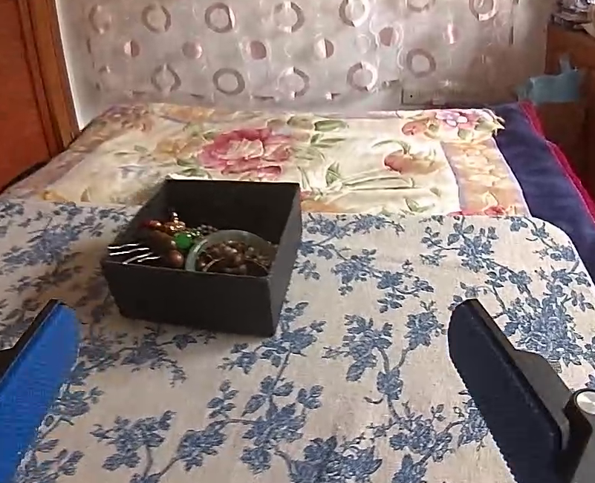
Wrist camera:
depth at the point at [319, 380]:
29.1 centimeters
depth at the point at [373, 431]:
25.7 centimeters
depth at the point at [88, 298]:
36.3 centimeters
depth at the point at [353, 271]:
37.9 centimeters
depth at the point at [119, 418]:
26.6 centimeters
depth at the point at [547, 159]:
110.8 centimeters
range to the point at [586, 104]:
156.7 centimeters
